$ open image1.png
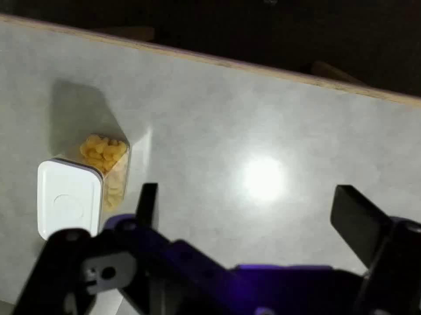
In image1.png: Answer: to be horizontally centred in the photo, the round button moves right.
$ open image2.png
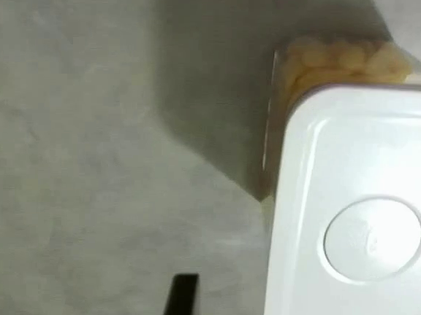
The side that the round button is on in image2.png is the right.
